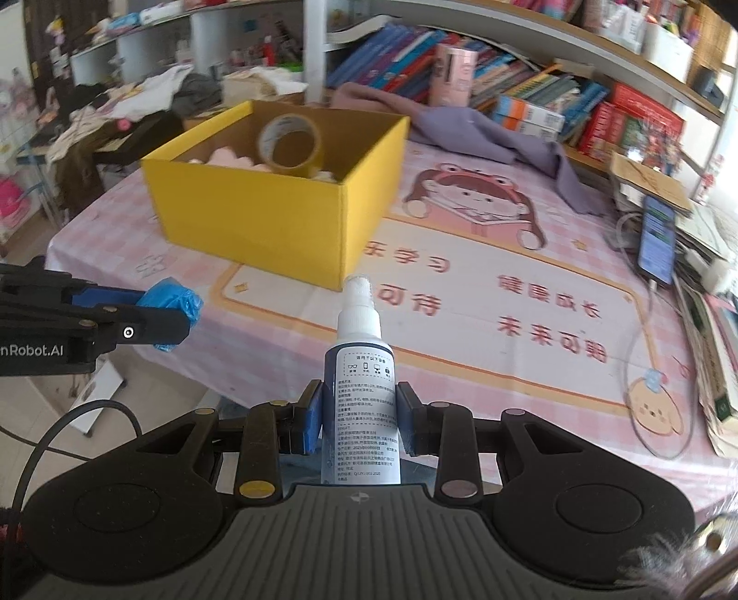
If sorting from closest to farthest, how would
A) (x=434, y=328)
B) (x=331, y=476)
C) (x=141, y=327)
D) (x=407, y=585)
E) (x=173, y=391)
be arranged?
1. (x=407, y=585)
2. (x=331, y=476)
3. (x=141, y=327)
4. (x=434, y=328)
5. (x=173, y=391)

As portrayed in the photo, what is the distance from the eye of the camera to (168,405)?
3.217 ft

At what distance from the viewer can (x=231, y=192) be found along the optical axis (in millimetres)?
287

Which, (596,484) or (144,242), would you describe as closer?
(596,484)

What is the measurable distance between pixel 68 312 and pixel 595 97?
0.893 metres

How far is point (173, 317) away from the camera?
0.518 feet

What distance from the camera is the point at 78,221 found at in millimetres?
417

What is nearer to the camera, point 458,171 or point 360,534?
point 360,534

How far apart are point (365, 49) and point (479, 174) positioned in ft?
1.413

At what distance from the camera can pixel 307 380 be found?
1.007 ft

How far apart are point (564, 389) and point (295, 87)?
664 millimetres

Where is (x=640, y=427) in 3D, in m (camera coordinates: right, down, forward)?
(0.286, 0.121, 0.243)

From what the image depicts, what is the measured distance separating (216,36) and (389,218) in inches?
35.54

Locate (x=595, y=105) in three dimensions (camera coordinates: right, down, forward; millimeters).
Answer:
(533, -453, 531)

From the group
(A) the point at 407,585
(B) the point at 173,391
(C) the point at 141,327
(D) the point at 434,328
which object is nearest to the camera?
(A) the point at 407,585

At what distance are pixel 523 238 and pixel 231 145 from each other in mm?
425

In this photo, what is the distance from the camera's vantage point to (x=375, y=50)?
636 mm

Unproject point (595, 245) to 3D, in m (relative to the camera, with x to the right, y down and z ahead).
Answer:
(0.370, -0.096, 0.435)

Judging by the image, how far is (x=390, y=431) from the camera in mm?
117

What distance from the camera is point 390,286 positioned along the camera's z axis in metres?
0.348

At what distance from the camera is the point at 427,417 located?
0.097 m

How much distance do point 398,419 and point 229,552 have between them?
8.7 centimetres
